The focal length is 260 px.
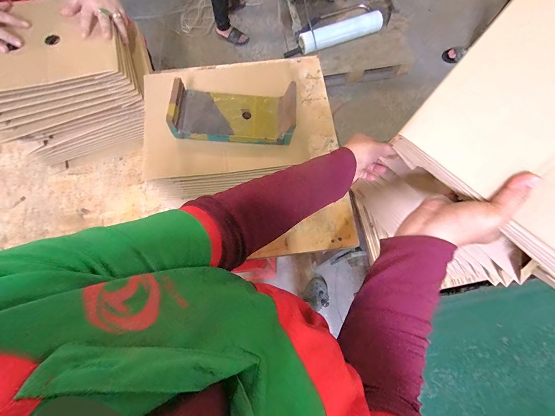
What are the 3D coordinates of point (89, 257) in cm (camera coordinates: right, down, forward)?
(-14.5, 3.8, 20.5)

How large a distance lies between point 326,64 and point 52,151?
4.913ft

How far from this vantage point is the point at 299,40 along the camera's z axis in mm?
1623

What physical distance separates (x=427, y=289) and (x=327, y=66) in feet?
5.360

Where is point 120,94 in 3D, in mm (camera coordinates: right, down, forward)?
(-344, -250, 569)

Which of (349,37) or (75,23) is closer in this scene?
(75,23)

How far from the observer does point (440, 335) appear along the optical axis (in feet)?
2.124

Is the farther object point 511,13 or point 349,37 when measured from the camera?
point 349,37

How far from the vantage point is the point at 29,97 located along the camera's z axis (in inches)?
20.25

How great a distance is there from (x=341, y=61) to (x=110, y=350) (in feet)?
6.102

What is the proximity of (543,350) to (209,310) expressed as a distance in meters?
0.869

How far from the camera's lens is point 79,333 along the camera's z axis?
161mm

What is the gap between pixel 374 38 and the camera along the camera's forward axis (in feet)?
5.631

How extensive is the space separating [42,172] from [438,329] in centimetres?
111.4

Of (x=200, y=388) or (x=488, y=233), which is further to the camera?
(x=488, y=233)

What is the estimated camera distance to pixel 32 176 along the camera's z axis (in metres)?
0.726

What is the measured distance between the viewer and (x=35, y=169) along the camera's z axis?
721 mm

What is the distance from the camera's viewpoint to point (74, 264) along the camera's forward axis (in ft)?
0.634

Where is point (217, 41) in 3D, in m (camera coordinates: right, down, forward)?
(-0.432, -1.204, 1.864)

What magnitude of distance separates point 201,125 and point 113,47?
0.272m

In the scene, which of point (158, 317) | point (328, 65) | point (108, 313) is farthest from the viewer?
point (328, 65)

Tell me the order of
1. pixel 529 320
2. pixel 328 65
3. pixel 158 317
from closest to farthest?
1. pixel 158 317
2. pixel 529 320
3. pixel 328 65

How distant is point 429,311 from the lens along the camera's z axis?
0.985 feet
